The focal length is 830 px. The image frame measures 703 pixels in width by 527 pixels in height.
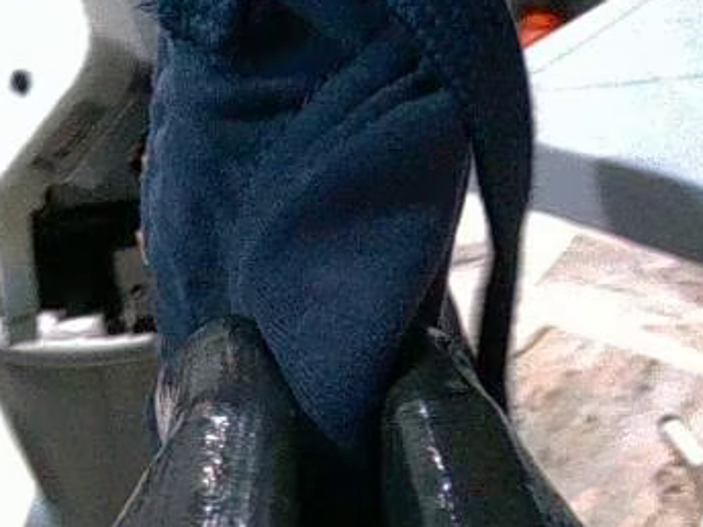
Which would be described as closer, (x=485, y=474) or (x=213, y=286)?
(x=485, y=474)

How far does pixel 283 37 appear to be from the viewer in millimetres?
89

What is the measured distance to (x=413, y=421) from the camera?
0.069 meters

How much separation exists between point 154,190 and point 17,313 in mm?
141

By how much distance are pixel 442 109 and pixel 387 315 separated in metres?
0.020

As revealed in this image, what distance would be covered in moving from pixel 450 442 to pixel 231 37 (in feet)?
0.161

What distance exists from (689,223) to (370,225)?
0.375 m

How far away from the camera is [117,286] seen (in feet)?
0.786

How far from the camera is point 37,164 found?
203mm

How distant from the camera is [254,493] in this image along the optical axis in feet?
0.197

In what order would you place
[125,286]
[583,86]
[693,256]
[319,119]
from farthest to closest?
[583,86] → [693,256] → [125,286] → [319,119]

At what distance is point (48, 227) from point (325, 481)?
17.7 cm

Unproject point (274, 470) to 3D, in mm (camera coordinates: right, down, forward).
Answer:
(-6, 16, 63)

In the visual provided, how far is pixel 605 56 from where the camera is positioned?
0.597 m

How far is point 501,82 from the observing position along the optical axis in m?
0.086

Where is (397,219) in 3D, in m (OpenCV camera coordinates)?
(0.004, -0.004, 0.080)

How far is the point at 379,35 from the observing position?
0.281 ft

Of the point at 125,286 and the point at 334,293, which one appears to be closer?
the point at 334,293

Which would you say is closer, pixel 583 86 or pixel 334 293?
pixel 334 293

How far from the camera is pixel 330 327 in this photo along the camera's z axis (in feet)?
0.255

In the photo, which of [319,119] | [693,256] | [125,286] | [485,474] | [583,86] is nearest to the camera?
[485,474]

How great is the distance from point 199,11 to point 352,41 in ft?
0.058

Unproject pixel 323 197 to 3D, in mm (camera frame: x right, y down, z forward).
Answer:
(-3, -6, 82)
